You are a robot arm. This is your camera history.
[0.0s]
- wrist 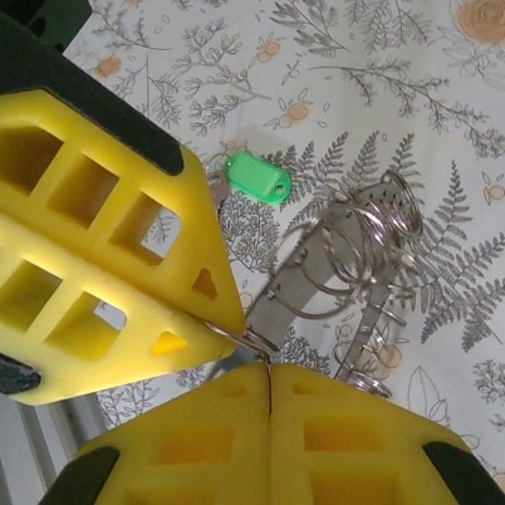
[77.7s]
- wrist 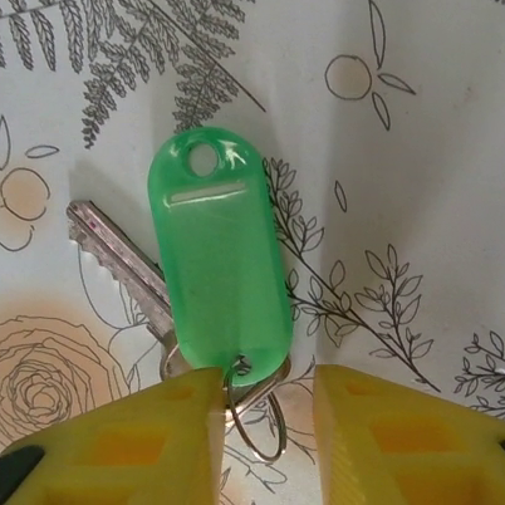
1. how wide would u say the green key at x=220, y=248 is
Something like 2 centimeters.
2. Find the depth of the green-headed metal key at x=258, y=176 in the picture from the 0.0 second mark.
Looks like 29 centimeters.
